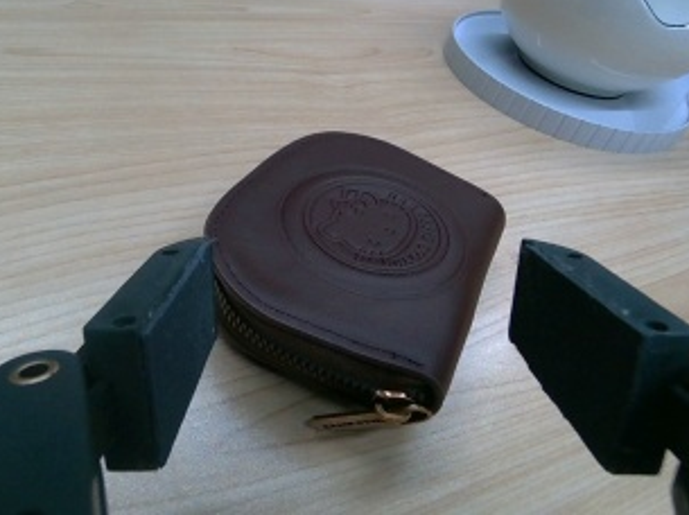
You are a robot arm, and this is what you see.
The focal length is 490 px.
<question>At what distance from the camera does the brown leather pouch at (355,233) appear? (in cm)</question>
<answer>About 15.7 centimetres.</answer>
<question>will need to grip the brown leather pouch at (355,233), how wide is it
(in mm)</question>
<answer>Something like 78 millimetres.</answer>
